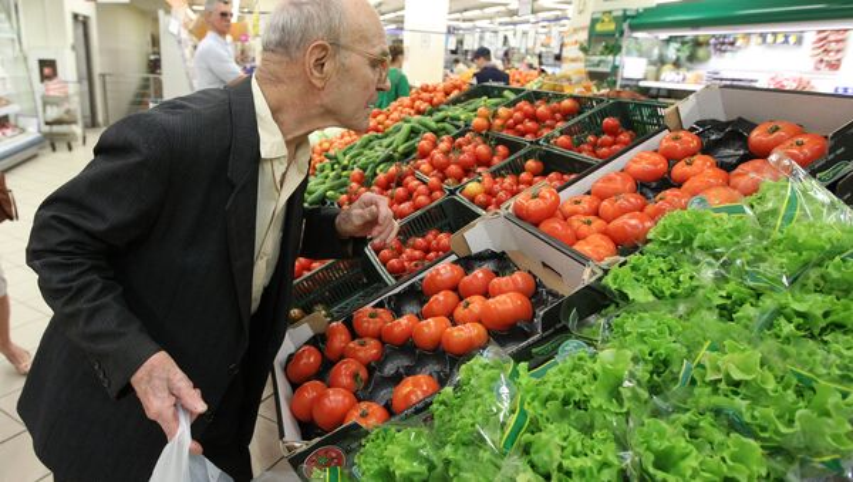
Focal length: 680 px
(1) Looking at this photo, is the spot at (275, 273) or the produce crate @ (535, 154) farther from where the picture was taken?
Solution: the produce crate @ (535, 154)
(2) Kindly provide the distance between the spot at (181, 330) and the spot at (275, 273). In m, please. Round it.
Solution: 0.20 metres
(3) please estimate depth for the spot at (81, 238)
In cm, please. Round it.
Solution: 95 centimetres
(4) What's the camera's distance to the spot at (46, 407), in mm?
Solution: 1112 millimetres
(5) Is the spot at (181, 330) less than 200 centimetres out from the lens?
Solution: yep
